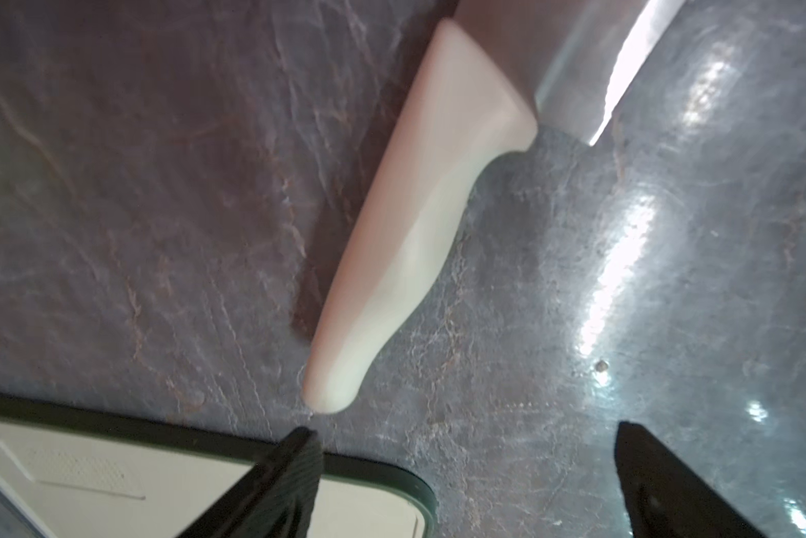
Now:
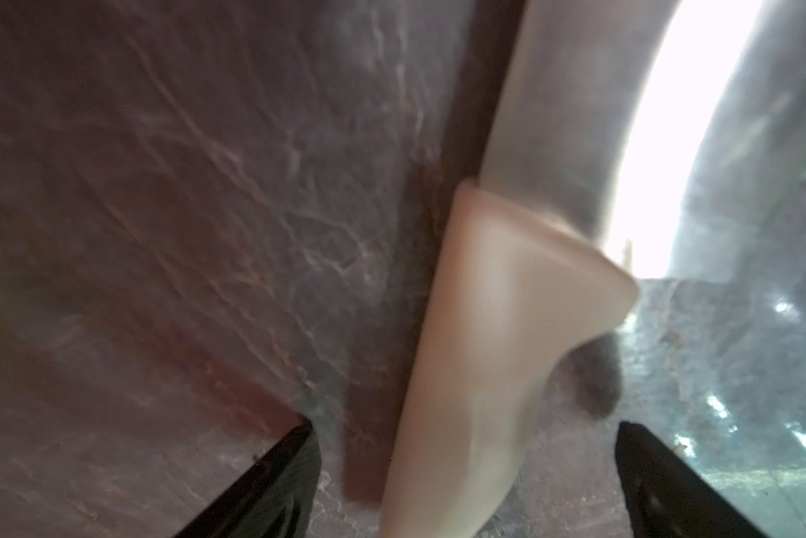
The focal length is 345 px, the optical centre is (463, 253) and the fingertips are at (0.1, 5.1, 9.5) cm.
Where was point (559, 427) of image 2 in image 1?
[514, 315]
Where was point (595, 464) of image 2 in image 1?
[536, 365]
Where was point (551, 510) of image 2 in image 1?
[493, 411]
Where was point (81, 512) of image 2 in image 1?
[129, 304]
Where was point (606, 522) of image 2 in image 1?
[536, 440]
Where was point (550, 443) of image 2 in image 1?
[505, 329]
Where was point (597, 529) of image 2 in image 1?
[528, 447]
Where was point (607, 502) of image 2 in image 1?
[540, 414]
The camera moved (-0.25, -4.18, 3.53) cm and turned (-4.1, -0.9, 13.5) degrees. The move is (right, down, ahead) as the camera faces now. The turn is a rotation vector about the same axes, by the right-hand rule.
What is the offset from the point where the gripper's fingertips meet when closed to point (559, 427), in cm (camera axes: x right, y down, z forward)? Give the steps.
Match in image 1: (514, 315)
Lens distortion: small
Corrected for the turn = (514, 315) rotated by (4.1, 0.9, -13.5) degrees = (529, 276)
Parallax in y = 276 − 427 = -151 px
Pixels from centre = 276 − 253 = 23 px
Depth = (focal length × move down − pixels from centre × move ahead) ÷ parallax = (345 × (-4.18) − 23 × 3.53) ÷ (-151) = (-1442.1 − 81.19) ÷ (-151) = -1523.29 ÷ (-151) = 10.1 cm
Right of the camera ≈ 2.8 cm
Down from the camera ≈ 4.8 cm
From the fingertips = (right, down, depth) − fingertips = (2.8, 4.8, 10.1) − (0.1, 5.1, 9.5) = (2.7, -0.3, 0.6) cm
Is that point where the fingertips would close? maybe
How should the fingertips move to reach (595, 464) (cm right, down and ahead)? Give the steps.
Match in image 1: (536, 365)
Lens distortion: small
Corrected for the turn = (536, 365) rotated by (4.1, 0.9, -13.5) degrees = (561, 319)
Parallax in y = 319 − 464 = -145 px
Pixels from centre = 319 − 253 = 66 px
Depth = (focal length × move down − pixels from centre × move ahead) ÷ parallax = (345 × (-4.18) − 66 × 3.53) ÷ (-145) = (-1442.1 − 232.98) ÷ (-145) = -1675.08 ÷ (-145) = 11.6 cm
Right of the camera ≈ 4.4 cm
Down from the camera ≈ 6.7 cm
From the fingertips = (right, down, depth) − fingertips = (4.4, 6.7, 11.6) − (0.1, 5.1, 9.5) = (4.3, 1.6, 2.1) cm
Is that point where the fingertips would close? no
